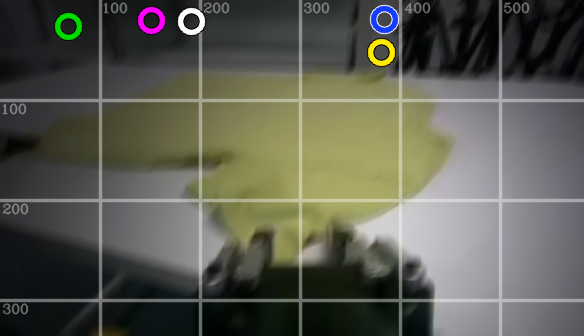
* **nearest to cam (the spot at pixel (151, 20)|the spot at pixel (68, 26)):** The spot at pixel (151, 20)
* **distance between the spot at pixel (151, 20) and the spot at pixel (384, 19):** 1.10 metres
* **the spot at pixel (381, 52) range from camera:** 1.54 metres
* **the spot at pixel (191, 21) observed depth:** 1.52 metres
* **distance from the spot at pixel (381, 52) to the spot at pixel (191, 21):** 0.98 metres
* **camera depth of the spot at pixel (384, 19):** 1.46 metres
